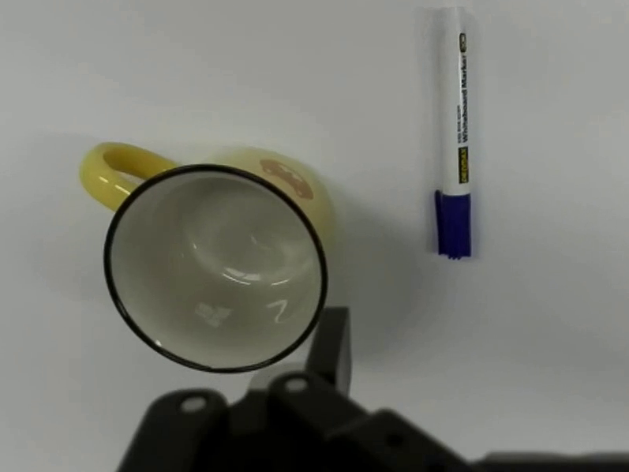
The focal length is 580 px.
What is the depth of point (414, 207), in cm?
32.9
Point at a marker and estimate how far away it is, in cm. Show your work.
Pixel: (454, 157)
Edge pixels: (452, 7), (453, 258)
Size in pixels = √((453 − 452)² + (258 − 7)²) = 251 px
Real size ≈ 13.2 cm
Distance from the camera = focal length × real size / size in pixels = 580 × 13.2 / 251 = 30.5 cm
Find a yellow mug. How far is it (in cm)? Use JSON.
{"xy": [219, 236], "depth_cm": 32.5}
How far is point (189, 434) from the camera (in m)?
0.099
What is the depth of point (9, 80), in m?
0.303
